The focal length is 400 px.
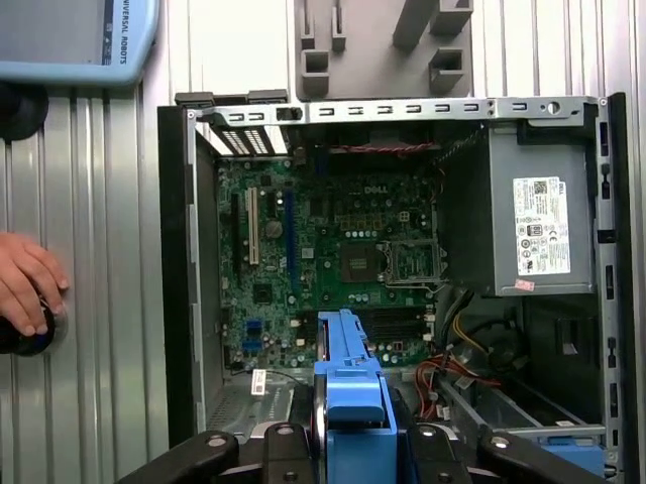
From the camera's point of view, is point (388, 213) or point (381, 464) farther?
point (388, 213)

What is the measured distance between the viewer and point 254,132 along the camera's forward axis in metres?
0.365

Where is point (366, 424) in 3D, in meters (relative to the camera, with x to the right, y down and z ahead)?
(0.013, 0.052, 0.118)

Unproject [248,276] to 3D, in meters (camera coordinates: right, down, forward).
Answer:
(-0.084, 0.034, 0.455)

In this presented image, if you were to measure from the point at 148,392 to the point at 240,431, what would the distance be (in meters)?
0.196

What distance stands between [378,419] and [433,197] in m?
0.375

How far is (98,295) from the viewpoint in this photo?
0.473 metres

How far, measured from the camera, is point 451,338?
0.466m

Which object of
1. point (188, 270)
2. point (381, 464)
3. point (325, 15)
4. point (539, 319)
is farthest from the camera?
point (325, 15)

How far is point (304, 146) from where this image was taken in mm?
419

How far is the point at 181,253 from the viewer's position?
0.984 ft

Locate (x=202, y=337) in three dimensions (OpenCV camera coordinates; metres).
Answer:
(-0.094, 0.070, 0.309)

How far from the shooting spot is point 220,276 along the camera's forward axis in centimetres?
45.3

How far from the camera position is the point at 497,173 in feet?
1.041

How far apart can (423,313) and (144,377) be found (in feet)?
1.105

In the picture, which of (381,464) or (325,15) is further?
(325,15)

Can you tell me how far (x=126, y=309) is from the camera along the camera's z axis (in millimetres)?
474

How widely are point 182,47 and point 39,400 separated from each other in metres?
0.456

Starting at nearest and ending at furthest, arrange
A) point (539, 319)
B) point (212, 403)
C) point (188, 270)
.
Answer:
point (188, 270)
point (212, 403)
point (539, 319)

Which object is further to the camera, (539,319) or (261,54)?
(261,54)

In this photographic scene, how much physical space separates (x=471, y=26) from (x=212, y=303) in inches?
17.64

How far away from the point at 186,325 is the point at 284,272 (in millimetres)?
169

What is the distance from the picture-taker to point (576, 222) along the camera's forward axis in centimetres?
31.6
